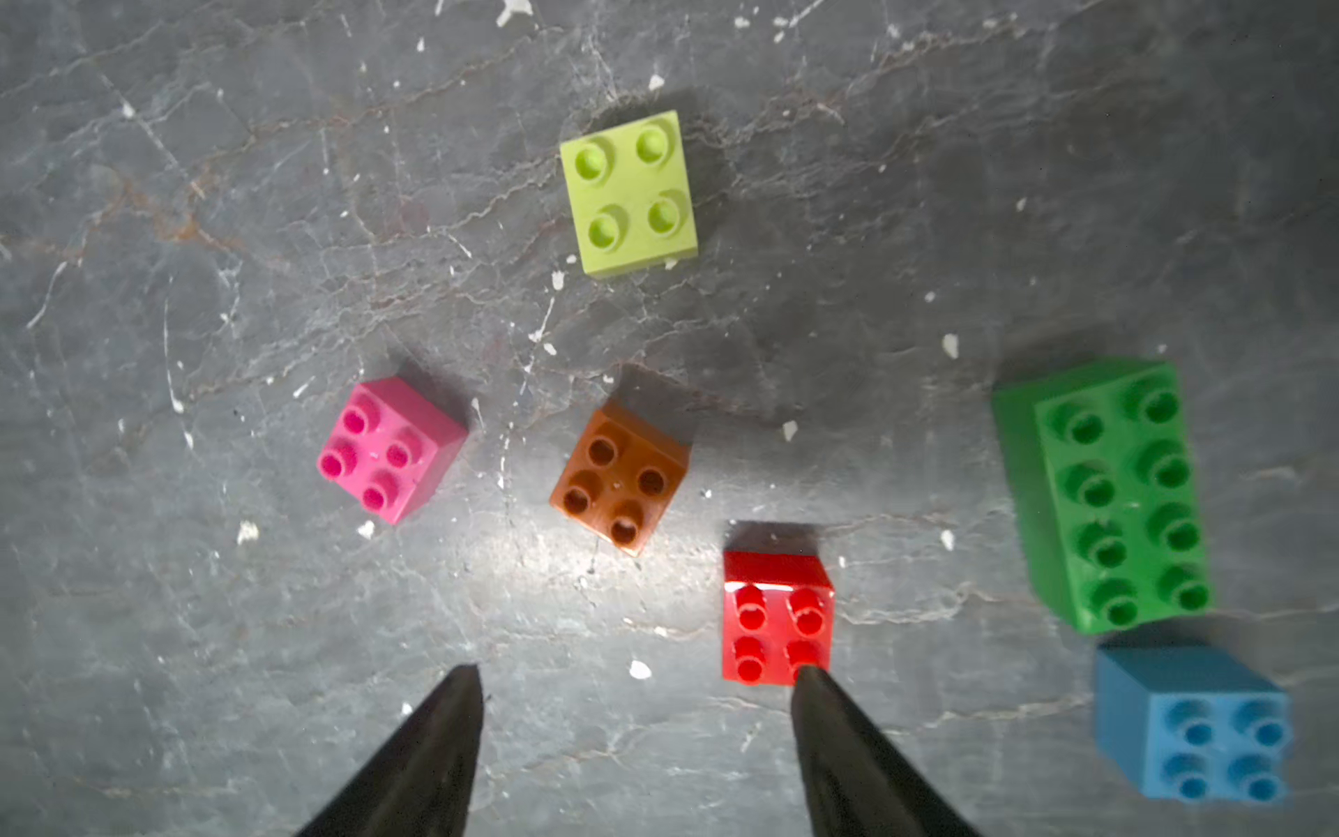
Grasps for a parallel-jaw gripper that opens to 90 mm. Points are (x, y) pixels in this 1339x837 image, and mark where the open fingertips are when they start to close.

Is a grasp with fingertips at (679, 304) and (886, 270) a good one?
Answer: No

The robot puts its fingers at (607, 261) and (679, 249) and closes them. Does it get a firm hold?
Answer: No

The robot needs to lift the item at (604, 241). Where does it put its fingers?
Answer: [[550, 229], [729, 185]]

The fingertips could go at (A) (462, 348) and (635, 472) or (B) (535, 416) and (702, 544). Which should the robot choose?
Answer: B

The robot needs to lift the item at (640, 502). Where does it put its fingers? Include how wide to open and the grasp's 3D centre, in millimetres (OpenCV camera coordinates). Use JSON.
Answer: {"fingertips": [[552, 425], [698, 514]], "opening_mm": 54, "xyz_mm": [-7, 15, 152]}

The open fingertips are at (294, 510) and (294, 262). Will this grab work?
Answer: No

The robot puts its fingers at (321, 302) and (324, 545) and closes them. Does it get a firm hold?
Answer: No

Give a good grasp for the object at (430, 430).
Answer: [[337, 393], [467, 495]]

